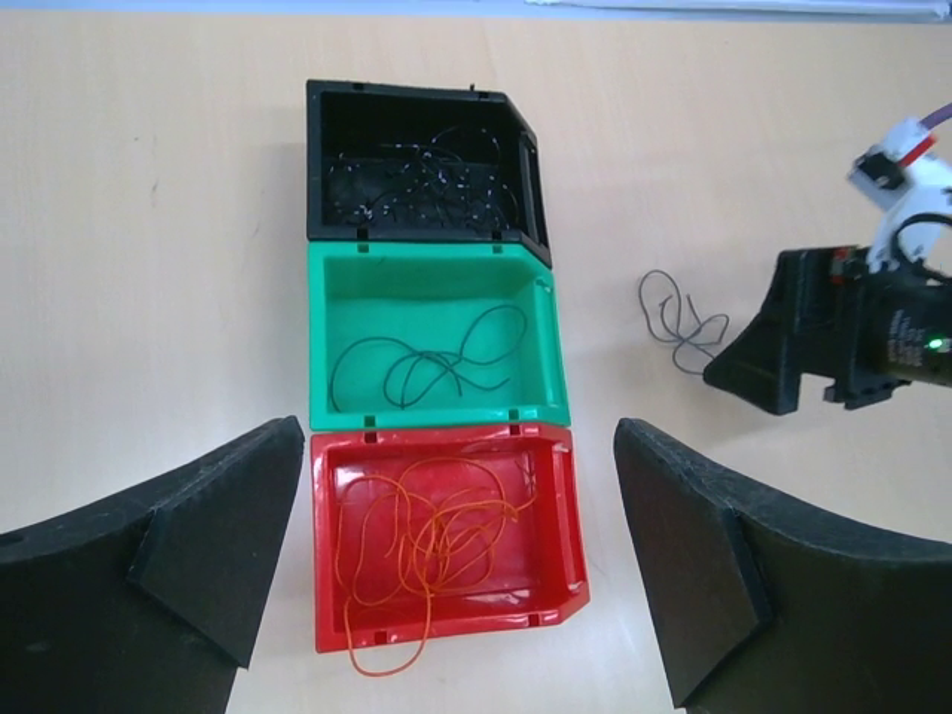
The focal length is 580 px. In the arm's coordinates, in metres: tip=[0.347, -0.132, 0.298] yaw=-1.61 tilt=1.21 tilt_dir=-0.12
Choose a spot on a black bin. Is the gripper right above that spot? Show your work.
Black bin: at (411, 164)
Where the gripper would land: (391, 506)
Offset right in the picture ≈ 0.003 m
Offset up in the picture ≈ 0.271 m
Picture right, in the arm's axes = (cos(yaw), sin(yaw)) = (cos(-1.61), sin(-1.61)) = (-0.039, -0.999)
Picture up, in the arm's axes = (-sin(yaw), cos(yaw)) = (0.999, -0.039)
Move = offset right * picture right + offset up * picture up = 0.003 * (-0.039, -0.999) + 0.271 * (0.999, -0.039) = (0.271, -0.014) m
Goal = tip + move = (0.347, -0.132) + (0.271, -0.014) = (0.618, -0.146) m
Length of the move = sqrt(0.271^2 + (-0.014)^2) = 0.271 m
Lined up (within 0.02 m)? 0.271 >= 0.02, so no
